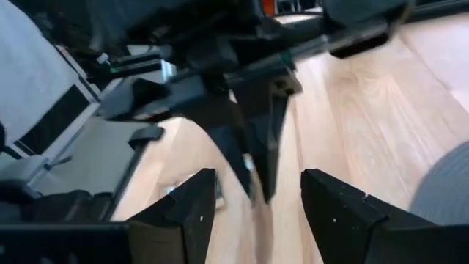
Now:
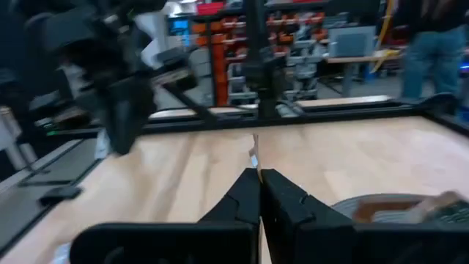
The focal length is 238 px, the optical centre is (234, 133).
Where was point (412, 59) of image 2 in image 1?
out of view
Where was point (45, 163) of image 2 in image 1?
[109, 93]
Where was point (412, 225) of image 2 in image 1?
on the gripper
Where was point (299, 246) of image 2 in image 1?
on the gripper
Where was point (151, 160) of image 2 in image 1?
hidden
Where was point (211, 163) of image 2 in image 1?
hidden
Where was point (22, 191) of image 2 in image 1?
[99, 119]
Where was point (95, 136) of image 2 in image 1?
[156, 68]
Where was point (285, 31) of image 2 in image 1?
out of view
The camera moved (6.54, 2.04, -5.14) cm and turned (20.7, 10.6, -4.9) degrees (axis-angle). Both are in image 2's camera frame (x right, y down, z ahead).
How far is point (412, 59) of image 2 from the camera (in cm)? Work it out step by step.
Match in image 1: out of view, so can't triangulate
Estimated depth ≈ 180.9 cm
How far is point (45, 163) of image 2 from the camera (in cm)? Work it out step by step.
Match in image 1: (109, 93)
Lens distortion: small
Corrected for the turn = (109, 93) rotated by (-20.7, -10.6, 4.9) degrees = (47, 166)
Shift in y = 166 - 163 = 3 px, too small to triangulate
Estimated depth ≈ 220.6 cm
